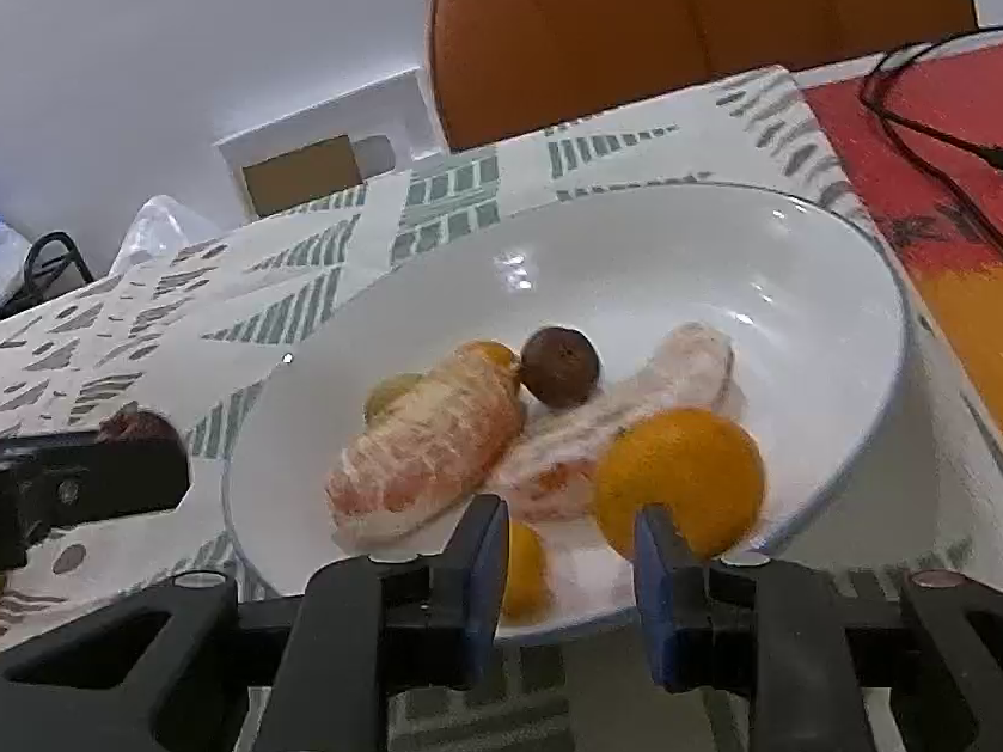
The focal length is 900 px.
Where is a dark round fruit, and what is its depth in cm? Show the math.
Location: (555, 360)
Edge pixels: (519, 367), (599, 367)
Apparent size = 599 - 519 = 80 px
Real size ≈ 2.6 cm
Distance from the camera = focal length × real size / apparent size = 900 × 2.6 / 80 = 29.2 cm
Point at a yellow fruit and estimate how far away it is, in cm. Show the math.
Location: (695, 463)
Edge pixels: (593, 484), (764, 484)
Apparent size = 764 - 593 = 171 px
Real size ≈ 4.1 cm
Distance from the camera = focal length × real size / apparent size = 900 × 4.1 / 171 = 21.6 cm
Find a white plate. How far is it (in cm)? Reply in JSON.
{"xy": [808, 306], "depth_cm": 26.5}
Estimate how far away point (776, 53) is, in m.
0.78
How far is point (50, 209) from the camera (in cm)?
183.6
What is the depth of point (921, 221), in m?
0.34
